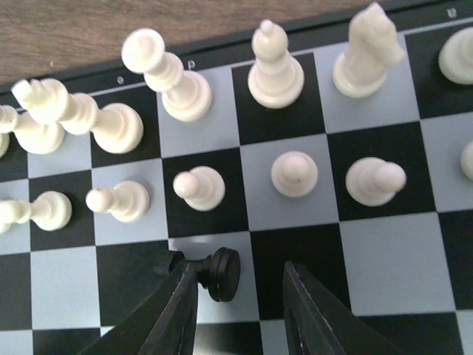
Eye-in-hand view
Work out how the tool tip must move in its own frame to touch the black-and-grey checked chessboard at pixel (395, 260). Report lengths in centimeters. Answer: 5.2 centimetres right, then 0.6 centimetres up, then 0.4 centimetres forward
